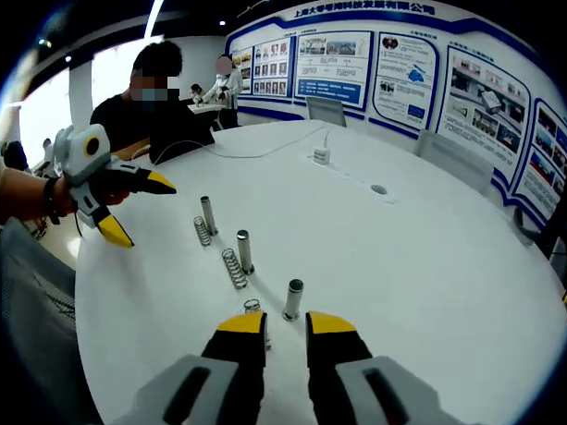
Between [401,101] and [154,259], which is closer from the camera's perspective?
[154,259]

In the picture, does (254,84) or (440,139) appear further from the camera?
(254,84)

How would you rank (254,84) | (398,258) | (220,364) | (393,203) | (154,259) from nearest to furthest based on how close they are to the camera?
(220,364)
(154,259)
(398,258)
(393,203)
(254,84)

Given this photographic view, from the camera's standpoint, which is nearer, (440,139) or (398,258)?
(398,258)

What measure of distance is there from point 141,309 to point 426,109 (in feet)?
7.36

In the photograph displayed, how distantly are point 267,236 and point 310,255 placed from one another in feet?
0.21

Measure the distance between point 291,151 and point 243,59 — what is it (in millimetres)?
3917

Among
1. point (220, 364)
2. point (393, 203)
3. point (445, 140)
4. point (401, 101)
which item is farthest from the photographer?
point (401, 101)

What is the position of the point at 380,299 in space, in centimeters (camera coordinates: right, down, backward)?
(11.1, 9.9, -18.7)

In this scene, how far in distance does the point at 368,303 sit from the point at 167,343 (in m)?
0.21

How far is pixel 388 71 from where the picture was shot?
1.42 metres

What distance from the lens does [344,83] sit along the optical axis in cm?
189.7

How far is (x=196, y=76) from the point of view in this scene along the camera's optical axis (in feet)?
10.20

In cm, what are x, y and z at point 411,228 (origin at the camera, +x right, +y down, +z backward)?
(22.9, 2.7, -29.6)

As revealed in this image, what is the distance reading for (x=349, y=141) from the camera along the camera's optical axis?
728 millimetres

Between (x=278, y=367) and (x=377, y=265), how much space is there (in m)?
0.17

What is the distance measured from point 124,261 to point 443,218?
0.61m

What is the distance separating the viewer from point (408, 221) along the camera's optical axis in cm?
31.4

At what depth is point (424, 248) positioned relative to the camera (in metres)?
0.25

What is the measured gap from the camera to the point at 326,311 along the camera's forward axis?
0.18 m

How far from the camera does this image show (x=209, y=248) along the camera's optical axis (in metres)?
0.24

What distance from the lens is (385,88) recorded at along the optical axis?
1.56 metres

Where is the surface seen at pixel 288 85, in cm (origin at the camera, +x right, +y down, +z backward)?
(6.3, -196.5, -254.9)
